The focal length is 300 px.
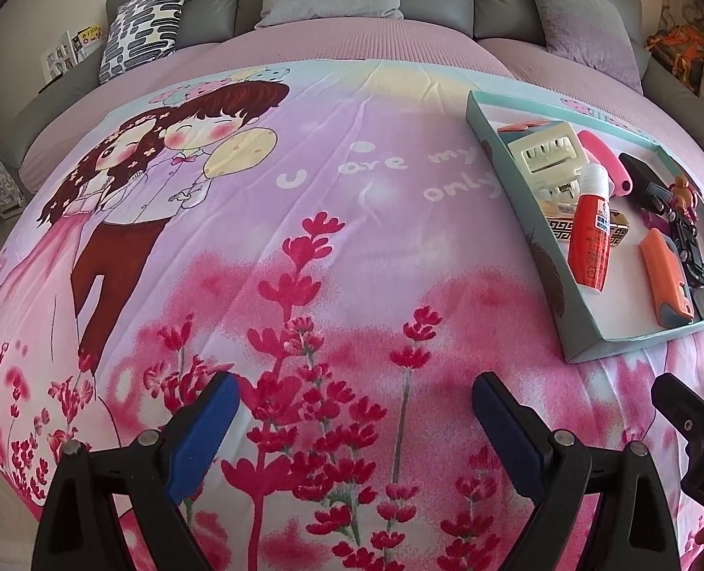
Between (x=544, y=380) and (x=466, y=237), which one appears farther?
(x=466, y=237)

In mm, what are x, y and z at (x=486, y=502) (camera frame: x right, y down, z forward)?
(50, 82, 84)

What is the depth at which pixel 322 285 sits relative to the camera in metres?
0.145

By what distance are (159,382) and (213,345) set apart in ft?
0.111

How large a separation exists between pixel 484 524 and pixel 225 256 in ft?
0.582

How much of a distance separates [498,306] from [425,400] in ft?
0.194

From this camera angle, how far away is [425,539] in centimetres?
7.9

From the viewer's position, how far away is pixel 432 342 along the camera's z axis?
0.126 meters

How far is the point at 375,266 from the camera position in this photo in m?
0.149

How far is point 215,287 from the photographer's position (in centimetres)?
14.6

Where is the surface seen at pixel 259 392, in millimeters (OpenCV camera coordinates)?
(-38, 44, 115)

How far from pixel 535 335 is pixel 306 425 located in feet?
0.361

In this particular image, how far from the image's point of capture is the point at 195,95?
0.288 m

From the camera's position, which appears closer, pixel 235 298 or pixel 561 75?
pixel 235 298

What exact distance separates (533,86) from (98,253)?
534mm

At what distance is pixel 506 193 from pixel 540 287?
0.074 metres

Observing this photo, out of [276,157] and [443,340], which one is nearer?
[443,340]

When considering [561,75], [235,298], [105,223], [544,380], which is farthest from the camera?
[561,75]

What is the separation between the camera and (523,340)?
0.403 ft

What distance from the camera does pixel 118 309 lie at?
5.50 inches

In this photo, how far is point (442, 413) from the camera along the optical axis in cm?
10.8

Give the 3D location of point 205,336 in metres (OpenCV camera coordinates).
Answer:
(-0.070, 0.024, 0.131)

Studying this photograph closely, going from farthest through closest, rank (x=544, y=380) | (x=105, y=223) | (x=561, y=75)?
1. (x=561, y=75)
2. (x=105, y=223)
3. (x=544, y=380)
